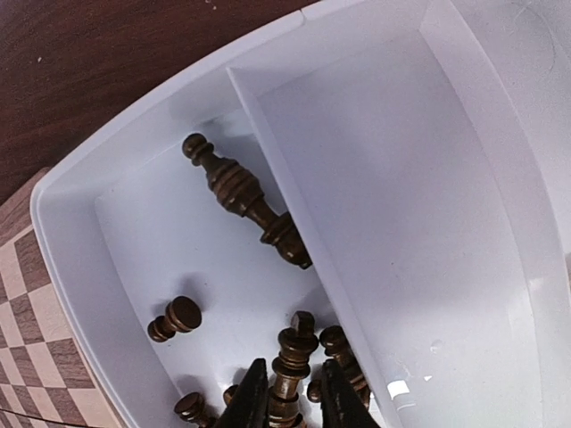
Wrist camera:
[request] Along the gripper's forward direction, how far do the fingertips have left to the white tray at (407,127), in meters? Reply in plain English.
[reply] The fingertips would come level with the white tray at (407,127) after a forward move of 0.05 meters.
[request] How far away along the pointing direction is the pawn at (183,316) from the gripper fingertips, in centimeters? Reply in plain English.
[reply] Measured along the approach axis, the fingertips are short of the pawn at (183,316) by 3 centimeters.
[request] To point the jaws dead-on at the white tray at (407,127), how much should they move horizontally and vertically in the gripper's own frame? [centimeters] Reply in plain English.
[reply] The in-plane displacement from the gripper axis to the white tray at (407,127) amounts to 4 centimeters right and 7 centimeters up.
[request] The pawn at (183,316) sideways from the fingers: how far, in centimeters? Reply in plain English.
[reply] The left/right gap between the gripper fingers and the pawn at (183,316) measures 5 centimeters left.
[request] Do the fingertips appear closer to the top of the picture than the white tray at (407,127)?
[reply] No.
